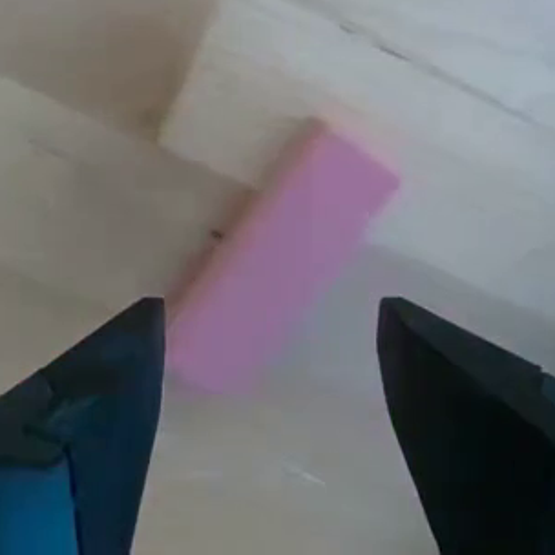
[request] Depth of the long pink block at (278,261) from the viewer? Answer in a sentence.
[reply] The long pink block at (278,261) lies at roughly 17.1 centimeters from the camera.
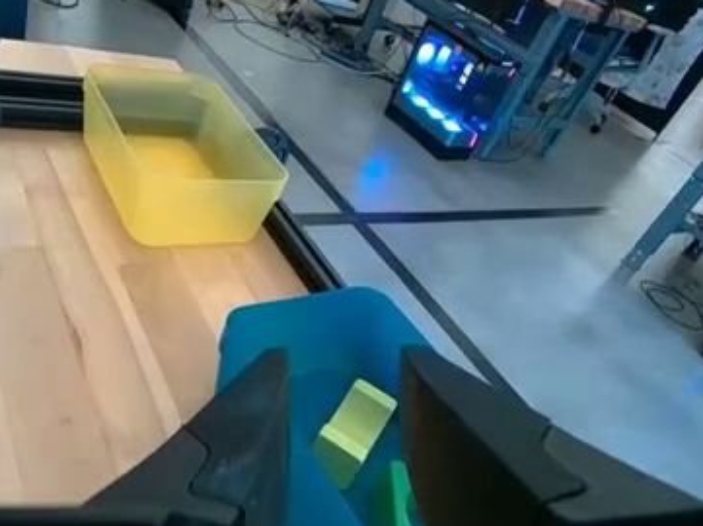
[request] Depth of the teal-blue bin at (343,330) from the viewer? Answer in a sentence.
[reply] The teal-blue bin at (343,330) lies at roughly 43.4 centimeters from the camera.
